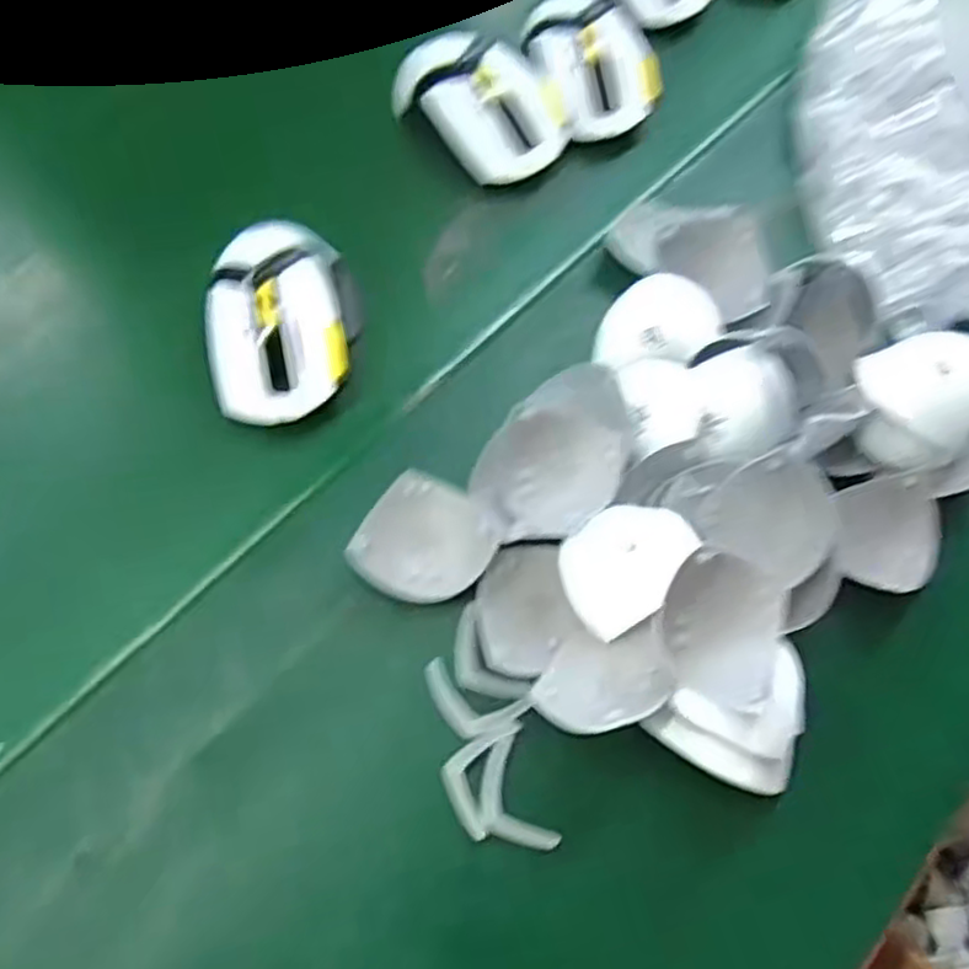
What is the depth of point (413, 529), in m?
0.376
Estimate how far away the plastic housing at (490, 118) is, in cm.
50.5
